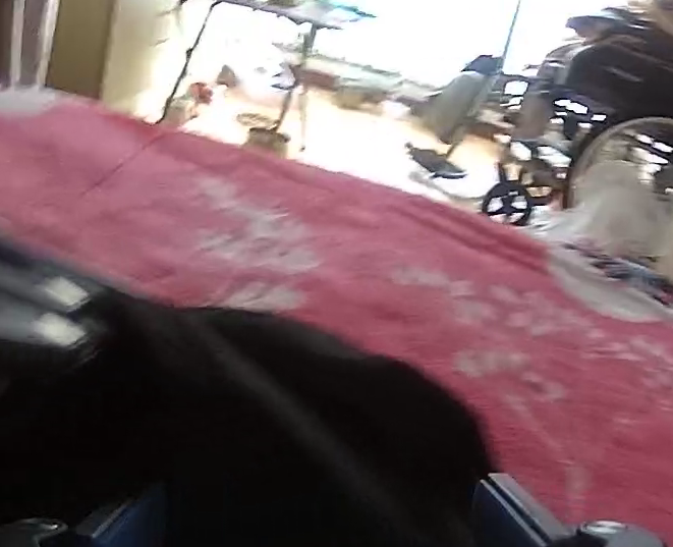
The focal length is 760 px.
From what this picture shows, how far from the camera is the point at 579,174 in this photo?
1916 mm

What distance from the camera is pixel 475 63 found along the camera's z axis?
2333 millimetres

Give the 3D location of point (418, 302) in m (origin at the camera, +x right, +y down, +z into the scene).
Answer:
(0.051, 0.017, 0.472)

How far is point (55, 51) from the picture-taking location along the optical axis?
192.9 cm

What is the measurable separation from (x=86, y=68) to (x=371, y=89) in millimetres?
1400

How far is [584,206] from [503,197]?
361 millimetres

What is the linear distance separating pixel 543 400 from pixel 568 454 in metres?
0.04

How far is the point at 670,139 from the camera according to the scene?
1.77 m

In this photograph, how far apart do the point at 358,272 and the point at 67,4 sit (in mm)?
1744

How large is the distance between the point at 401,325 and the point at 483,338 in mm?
52

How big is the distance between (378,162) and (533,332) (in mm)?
2087

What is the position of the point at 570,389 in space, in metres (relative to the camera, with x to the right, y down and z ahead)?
(0.136, 0.066, 0.423)

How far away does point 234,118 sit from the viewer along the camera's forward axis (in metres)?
2.56

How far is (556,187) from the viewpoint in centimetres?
204.6

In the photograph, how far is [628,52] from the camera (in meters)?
1.81

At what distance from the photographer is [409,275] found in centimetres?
50.1

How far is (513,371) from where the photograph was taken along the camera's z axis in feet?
1.39

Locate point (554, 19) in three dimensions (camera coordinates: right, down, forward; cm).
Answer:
(91.6, -108.0, 299.2)
